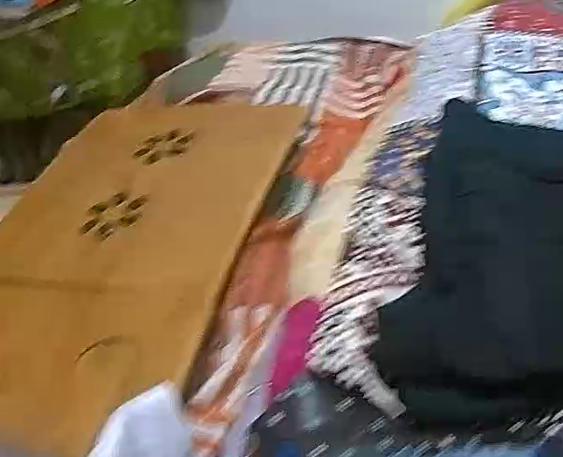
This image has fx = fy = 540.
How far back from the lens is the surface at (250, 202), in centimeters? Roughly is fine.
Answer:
54 centimetres
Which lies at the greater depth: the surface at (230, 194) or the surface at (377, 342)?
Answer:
the surface at (230, 194)
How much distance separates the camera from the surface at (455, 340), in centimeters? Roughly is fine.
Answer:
31 centimetres
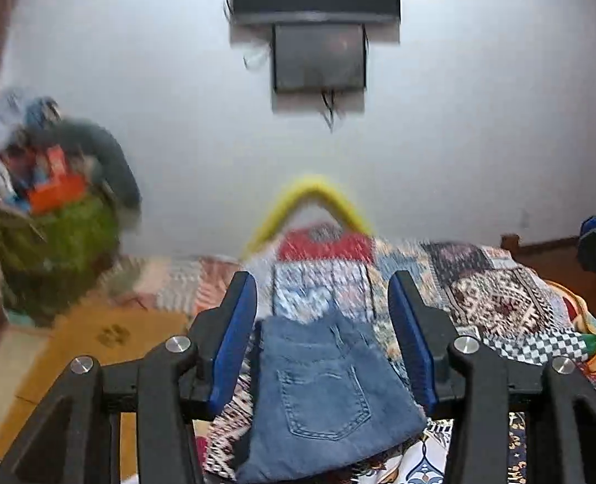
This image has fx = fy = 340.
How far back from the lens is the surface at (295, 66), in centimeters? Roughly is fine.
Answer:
125 centimetres
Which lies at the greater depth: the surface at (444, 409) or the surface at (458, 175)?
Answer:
the surface at (458, 175)
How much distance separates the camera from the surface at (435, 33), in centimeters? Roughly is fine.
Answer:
124 centimetres
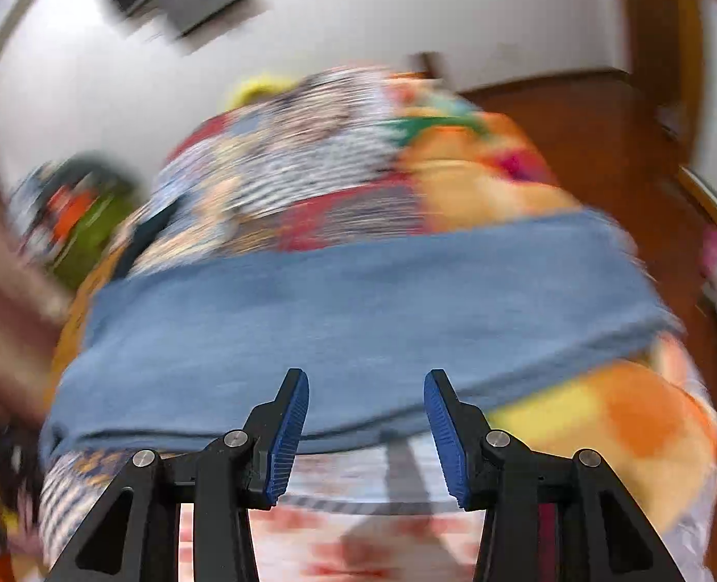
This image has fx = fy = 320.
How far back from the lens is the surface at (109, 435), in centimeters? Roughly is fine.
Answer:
18 centimetres
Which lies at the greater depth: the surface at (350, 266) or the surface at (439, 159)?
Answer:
the surface at (439, 159)
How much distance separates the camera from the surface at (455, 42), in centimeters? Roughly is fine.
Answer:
115 centimetres
